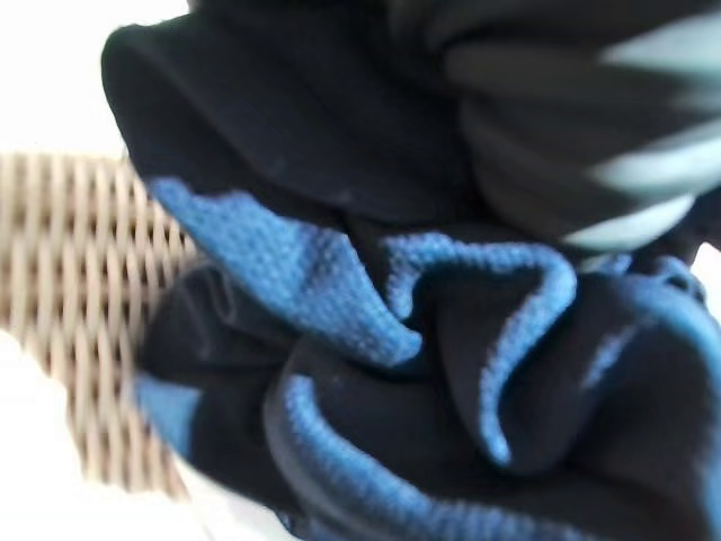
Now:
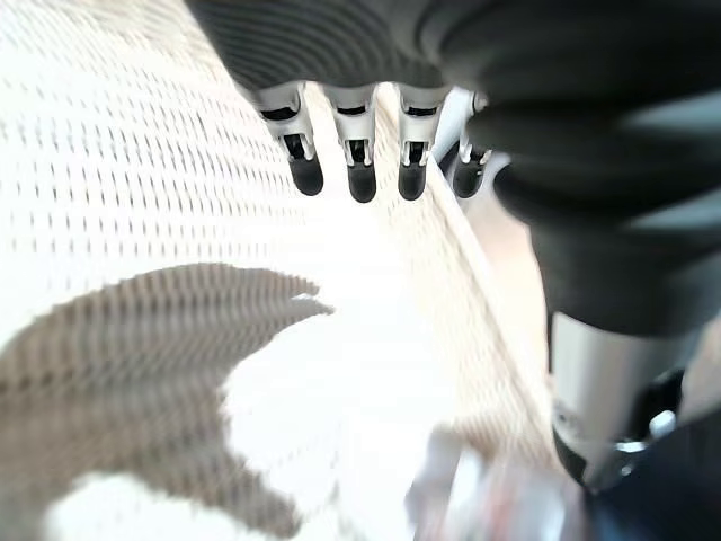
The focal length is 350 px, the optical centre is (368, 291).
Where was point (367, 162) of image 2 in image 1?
moved
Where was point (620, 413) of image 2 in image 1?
moved
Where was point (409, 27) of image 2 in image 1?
moved
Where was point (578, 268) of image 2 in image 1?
on the gripper
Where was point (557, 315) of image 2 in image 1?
moved
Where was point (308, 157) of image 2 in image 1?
moved
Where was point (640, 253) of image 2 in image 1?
on the gripper
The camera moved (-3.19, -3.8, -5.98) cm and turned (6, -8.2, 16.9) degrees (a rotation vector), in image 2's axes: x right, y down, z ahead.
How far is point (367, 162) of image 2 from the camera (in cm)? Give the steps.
Match in image 1: it moved, so can't triangulate
Depth ≈ 15.1 cm
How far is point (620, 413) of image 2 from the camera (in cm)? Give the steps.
Match in image 1: it moved, so can't triangulate
Depth ≈ 7.9 cm
